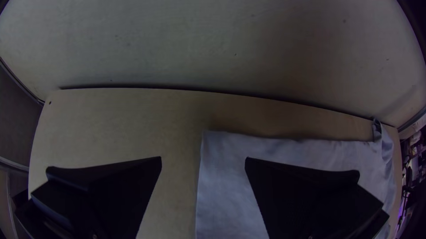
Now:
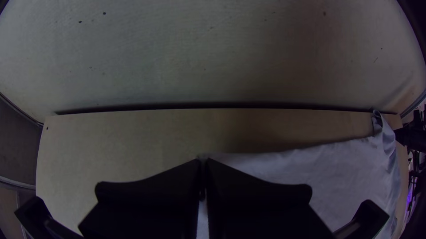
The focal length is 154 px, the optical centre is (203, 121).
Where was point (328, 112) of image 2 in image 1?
[334, 113]
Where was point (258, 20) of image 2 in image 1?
[292, 17]
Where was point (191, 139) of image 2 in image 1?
[213, 122]
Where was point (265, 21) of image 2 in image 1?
[298, 19]
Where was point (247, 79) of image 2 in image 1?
[271, 69]
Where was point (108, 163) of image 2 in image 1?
[119, 142]
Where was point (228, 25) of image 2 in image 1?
[267, 16]
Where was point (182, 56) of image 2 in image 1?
[218, 38]
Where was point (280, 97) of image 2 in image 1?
[294, 92]
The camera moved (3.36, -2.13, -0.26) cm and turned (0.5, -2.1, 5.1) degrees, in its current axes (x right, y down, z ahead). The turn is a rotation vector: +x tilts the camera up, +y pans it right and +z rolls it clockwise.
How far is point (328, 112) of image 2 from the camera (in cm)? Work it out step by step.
In image 1: (334, 113)
Lens distortion: too large to triangulate
Depth by eye ≈ 21.3 cm
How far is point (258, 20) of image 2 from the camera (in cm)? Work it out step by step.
In image 1: (292, 17)
Lens distortion: too large to triangulate
Depth by eye ≈ 10.4 cm
